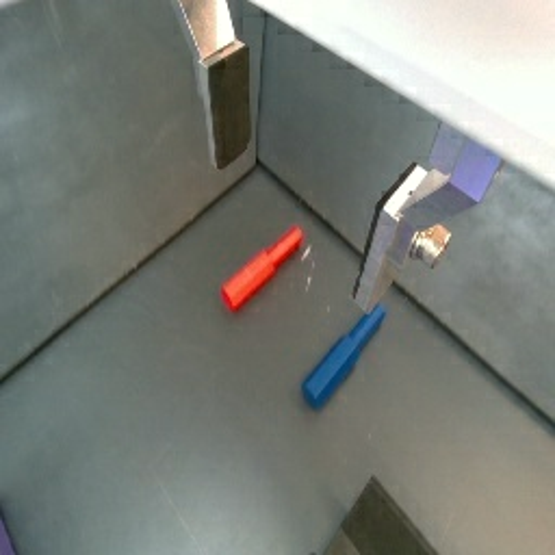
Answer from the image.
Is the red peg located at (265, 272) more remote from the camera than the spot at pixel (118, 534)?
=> Yes.
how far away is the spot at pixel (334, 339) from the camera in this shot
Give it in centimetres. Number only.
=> 33
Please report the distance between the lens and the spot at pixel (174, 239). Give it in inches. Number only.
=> 15
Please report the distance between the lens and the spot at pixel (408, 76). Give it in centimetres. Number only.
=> 7
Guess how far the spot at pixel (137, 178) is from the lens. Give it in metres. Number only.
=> 0.36
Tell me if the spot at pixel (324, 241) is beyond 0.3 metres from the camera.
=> Yes.
